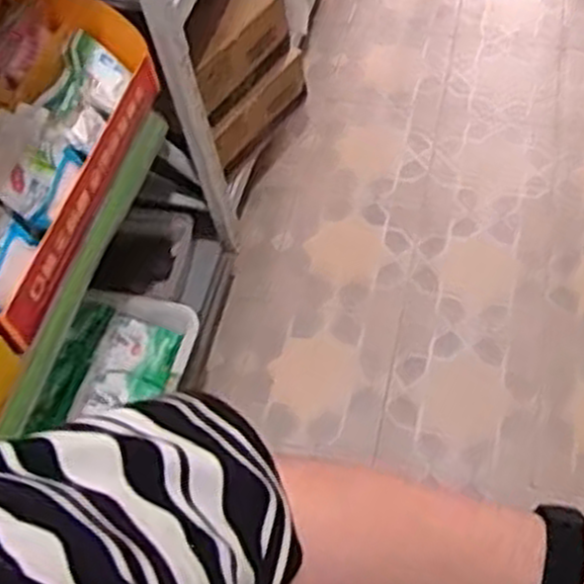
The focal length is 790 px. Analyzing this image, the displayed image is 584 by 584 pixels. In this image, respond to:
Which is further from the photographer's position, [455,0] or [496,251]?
[455,0]

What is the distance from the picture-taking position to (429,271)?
1642 millimetres

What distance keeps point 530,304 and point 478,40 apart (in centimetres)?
74.6

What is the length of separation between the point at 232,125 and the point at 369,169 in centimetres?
36.7

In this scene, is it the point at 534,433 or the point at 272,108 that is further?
the point at 272,108

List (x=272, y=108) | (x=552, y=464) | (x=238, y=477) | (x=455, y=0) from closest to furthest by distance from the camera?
(x=238, y=477), (x=552, y=464), (x=272, y=108), (x=455, y=0)

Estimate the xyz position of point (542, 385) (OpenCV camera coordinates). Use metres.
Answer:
(0.475, 0.176, 1.491)

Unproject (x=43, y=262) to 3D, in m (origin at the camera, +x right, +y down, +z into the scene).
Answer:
(-0.309, -0.043, 1.062)

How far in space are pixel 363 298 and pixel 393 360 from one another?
14.8 cm

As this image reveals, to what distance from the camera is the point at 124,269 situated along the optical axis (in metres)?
1.44

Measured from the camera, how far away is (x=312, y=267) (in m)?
1.68

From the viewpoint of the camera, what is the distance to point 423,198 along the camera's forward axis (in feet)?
5.62

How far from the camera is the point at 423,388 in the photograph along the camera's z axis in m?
1.52

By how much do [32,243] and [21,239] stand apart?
1.5 cm

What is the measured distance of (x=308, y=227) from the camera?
171.0cm

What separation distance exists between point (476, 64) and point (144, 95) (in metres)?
0.98

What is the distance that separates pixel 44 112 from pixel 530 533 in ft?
2.93

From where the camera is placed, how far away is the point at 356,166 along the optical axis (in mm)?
1759

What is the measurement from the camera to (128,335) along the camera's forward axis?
137.5 centimetres

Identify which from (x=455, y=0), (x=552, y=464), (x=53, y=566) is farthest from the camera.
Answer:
(x=455, y=0)

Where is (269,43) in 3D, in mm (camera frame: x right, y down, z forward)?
(-45, -484, 1515)

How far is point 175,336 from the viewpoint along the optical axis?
1400 millimetres

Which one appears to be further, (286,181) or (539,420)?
(286,181)
